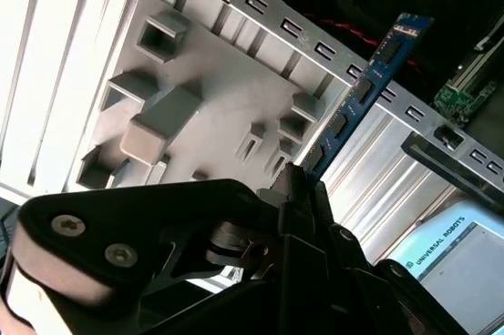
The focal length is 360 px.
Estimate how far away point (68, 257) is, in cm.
7.0
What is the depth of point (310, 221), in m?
0.123
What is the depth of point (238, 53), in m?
0.354
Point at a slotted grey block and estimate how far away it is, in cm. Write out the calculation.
Location: (151, 131)
Edge pixels: (142, 112), (175, 136)
Size in pixels = √((175 - 142)² + (136 - 112)²) = 41 px
Real size ≈ 3.0 cm
Depth = focal length × real size / size in pixels = 360 × 3.0 / 41 = 26.3 cm
